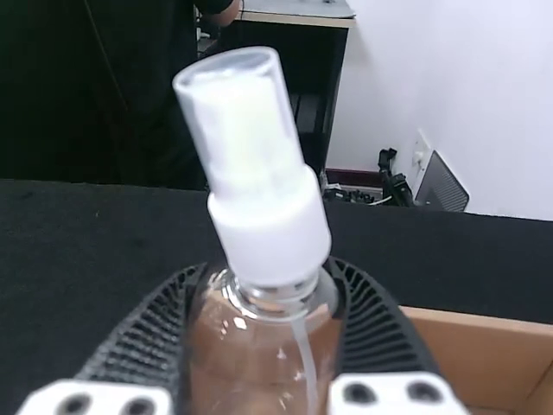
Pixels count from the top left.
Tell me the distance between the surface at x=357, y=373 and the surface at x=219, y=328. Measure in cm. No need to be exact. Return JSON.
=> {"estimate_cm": 4}
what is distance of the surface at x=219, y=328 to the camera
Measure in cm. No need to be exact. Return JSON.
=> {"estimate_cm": 10}
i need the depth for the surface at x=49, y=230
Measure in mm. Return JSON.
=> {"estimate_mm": 250}
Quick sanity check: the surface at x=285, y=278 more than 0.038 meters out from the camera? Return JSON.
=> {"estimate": true}
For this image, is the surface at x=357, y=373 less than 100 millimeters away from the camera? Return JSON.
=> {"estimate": true}
